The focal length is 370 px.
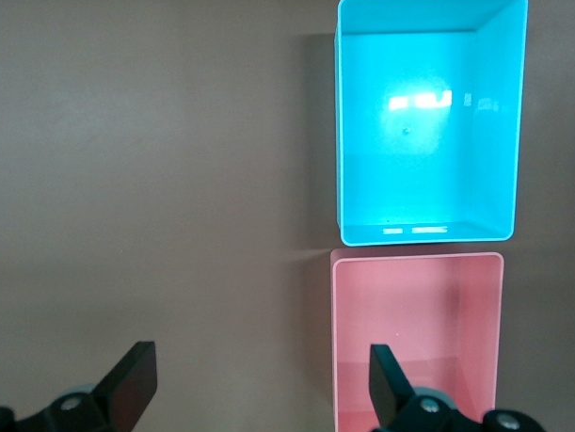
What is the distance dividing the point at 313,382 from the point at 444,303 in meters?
0.26

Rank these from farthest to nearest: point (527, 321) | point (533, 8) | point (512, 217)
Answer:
point (527, 321), point (533, 8), point (512, 217)

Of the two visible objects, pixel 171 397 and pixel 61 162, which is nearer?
pixel 61 162

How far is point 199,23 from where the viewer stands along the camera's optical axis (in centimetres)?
54.9

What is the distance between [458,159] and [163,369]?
0.61 metres

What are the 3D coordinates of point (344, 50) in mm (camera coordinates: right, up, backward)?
(88, 254, -557)

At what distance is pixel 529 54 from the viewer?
1.821 feet

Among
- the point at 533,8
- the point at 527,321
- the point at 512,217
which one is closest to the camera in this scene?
the point at 512,217

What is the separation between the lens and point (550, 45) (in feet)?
1.82

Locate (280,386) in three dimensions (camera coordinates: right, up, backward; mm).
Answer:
(-12, -297, -629)

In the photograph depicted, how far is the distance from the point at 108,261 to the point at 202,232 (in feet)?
0.54

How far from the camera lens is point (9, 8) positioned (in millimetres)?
545

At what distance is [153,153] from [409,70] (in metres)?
0.42

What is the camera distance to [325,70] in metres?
0.56

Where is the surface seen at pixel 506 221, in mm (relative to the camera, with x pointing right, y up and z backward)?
(308, -8, -506)

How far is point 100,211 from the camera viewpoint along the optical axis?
0.59 metres

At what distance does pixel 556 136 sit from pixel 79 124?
0.75 meters

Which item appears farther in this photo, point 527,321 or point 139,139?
point 527,321

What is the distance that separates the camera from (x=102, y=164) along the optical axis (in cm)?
57.6

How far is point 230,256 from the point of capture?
0.60 m

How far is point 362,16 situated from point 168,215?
0.41m

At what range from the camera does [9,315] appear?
60.7 centimetres

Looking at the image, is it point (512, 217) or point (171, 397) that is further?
point (171, 397)
